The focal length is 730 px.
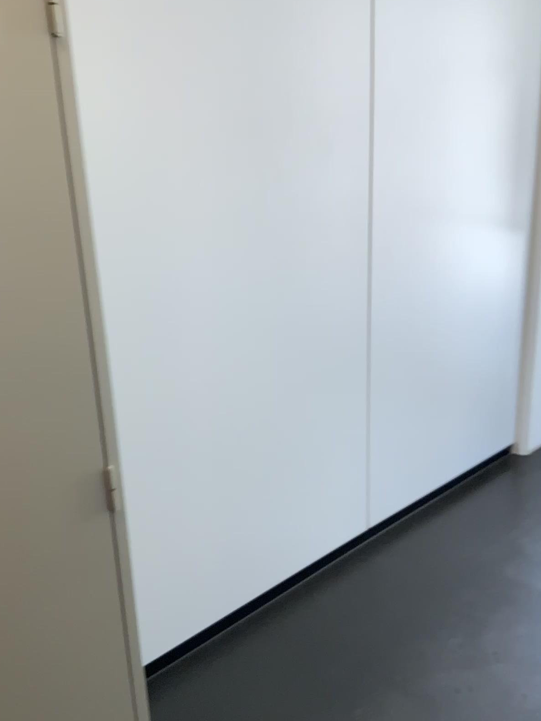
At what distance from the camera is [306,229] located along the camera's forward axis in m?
2.30

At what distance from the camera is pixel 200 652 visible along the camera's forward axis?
2.28m

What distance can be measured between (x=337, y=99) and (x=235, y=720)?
1.86m

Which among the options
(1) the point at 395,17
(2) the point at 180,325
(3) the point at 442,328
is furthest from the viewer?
(3) the point at 442,328

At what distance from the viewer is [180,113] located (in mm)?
1884

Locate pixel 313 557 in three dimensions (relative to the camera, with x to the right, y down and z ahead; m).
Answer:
(0.16, 0.71, 2.66)

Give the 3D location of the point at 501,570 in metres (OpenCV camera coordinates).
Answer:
(0.84, 0.76, 2.66)

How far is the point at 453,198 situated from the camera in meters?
2.85

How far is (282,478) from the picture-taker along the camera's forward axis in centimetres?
246

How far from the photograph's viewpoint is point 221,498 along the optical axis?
2.27 meters

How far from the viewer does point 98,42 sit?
1.63 meters

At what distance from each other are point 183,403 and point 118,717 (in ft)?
2.83

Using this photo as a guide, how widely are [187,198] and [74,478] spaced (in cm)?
94

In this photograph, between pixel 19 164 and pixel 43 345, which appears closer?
pixel 19 164

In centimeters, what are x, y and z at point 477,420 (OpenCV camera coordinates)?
(94, 27, 335)

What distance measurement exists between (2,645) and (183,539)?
976 millimetres

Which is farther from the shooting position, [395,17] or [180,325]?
[395,17]

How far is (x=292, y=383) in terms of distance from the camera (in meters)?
2.40

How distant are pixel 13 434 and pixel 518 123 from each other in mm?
2685

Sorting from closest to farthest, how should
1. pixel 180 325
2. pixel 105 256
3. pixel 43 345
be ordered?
pixel 43 345 < pixel 105 256 < pixel 180 325

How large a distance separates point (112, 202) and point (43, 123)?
25.6 inches

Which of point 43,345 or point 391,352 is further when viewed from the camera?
point 391,352

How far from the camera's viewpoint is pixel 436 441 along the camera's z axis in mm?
3123
